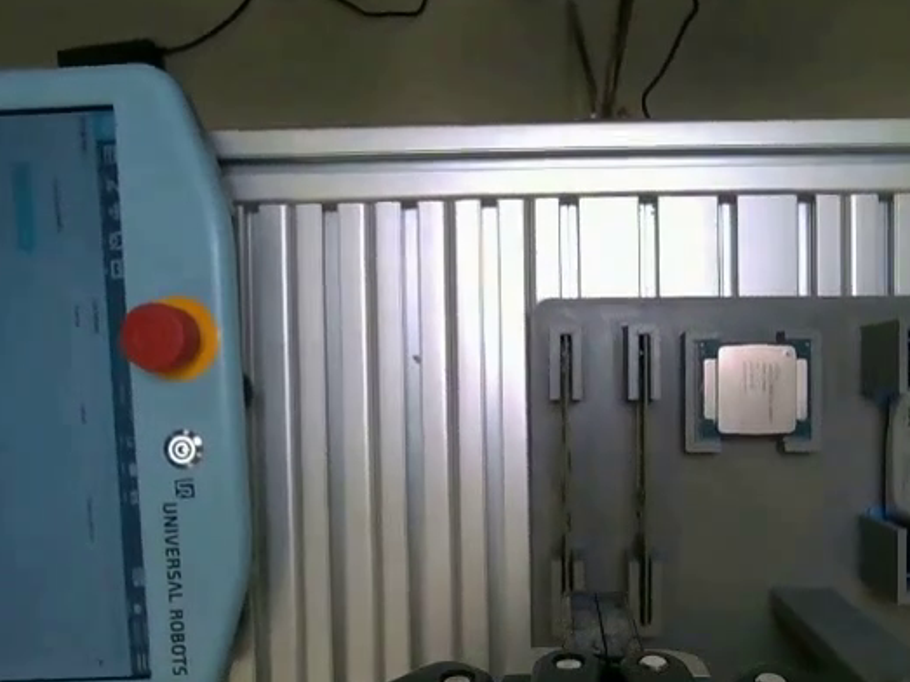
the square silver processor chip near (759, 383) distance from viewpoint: 12.7 in
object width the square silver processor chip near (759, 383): 1.5 in
